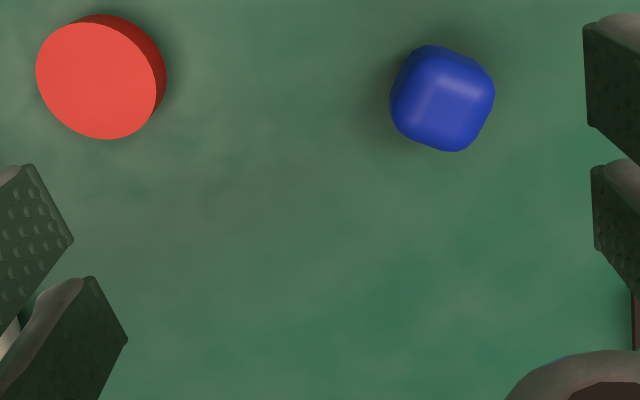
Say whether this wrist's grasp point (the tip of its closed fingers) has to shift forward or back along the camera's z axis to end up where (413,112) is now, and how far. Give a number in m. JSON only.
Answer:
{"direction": "forward", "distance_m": 0.083}

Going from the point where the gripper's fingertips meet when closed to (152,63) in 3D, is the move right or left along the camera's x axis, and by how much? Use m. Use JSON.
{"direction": "left", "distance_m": 0.064}

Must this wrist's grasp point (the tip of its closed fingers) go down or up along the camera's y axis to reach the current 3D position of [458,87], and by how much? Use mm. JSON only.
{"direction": "up", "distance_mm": 40}

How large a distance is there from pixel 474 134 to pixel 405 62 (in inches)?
1.47

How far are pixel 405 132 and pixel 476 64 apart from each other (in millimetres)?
35

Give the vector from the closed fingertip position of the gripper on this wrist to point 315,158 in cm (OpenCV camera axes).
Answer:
(-0.2, -1.9, 12.8)

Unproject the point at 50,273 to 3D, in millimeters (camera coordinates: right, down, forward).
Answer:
(-132, 36, 290)

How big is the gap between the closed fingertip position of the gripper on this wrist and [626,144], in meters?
0.060

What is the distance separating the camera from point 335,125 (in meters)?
0.250

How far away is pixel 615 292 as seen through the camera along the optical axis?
28.6 cm

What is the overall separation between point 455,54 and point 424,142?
3.4cm

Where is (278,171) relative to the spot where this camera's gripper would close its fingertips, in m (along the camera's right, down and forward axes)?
(-0.019, -0.013, 0.132)

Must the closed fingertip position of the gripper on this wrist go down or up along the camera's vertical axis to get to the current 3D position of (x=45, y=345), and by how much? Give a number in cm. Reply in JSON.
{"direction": "down", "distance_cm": 2.8}

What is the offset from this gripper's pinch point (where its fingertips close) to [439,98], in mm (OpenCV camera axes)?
(42, -37, 79)

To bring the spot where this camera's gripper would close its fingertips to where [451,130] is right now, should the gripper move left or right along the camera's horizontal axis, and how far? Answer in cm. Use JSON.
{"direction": "right", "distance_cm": 4.7}

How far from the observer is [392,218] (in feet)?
0.887

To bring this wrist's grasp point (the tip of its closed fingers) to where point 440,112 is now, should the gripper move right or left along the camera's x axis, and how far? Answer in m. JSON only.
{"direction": "right", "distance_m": 0.042}

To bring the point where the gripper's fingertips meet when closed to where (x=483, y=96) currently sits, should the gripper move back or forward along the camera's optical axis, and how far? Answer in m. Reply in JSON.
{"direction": "forward", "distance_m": 0.080}

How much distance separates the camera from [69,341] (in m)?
0.125

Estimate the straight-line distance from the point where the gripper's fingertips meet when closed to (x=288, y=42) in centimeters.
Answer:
12.3
